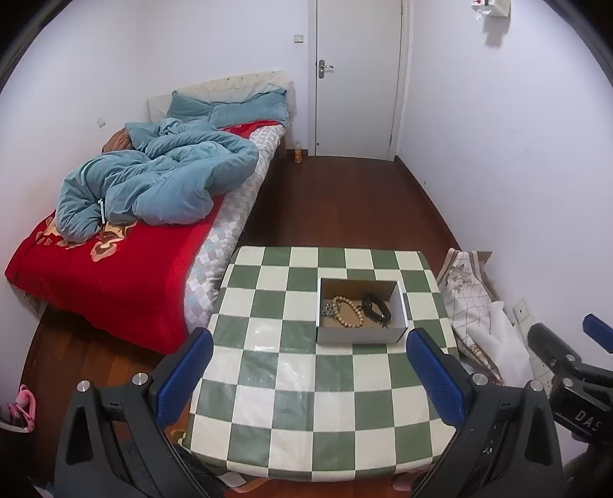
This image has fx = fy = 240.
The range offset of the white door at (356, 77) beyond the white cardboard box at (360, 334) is 124.1 centimeters.
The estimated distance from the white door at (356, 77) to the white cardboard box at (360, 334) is 226.0 centimeters.
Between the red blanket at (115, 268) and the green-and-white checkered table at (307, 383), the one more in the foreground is the green-and-white checkered table.
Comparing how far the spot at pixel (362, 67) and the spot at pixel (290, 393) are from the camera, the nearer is the spot at pixel (290, 393).
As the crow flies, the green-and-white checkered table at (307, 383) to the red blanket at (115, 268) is 63.0 centimeters.
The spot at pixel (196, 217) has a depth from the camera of 65.9 centimeters.
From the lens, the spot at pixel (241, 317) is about 50.7 centimeters away.
